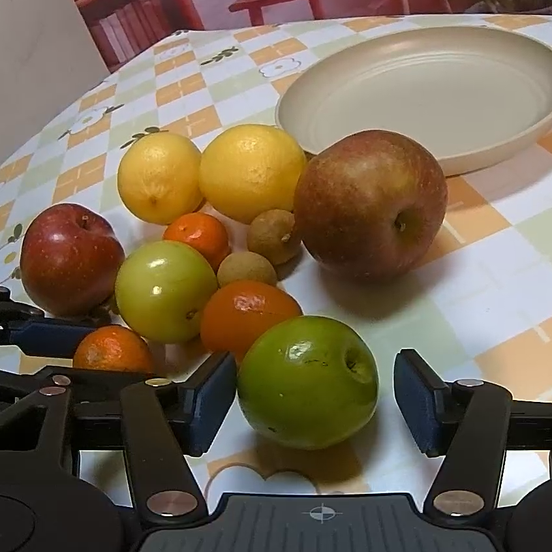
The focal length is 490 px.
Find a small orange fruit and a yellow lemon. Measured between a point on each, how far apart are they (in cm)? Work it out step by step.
Small orange fruit: at (242, 310), depth ≈ 18.9 cm
Yellow lemon: at (253, 166), depth ≈ 24.6 cm
Offset across the image ≈ 6.6 cm
Depth offset = 24.6 - 18.9 = 5.7 cm
Total distance = √(offset across the image² + depth offset²) = √(6.6² + 5.7²) = 8.7 cm
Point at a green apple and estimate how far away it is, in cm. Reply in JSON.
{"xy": [307, 381], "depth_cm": 13.1}
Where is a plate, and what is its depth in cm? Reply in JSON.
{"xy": [474, 92], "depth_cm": 31.7}
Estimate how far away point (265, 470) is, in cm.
16.9
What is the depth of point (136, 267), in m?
0.209
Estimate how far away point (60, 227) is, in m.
0.234
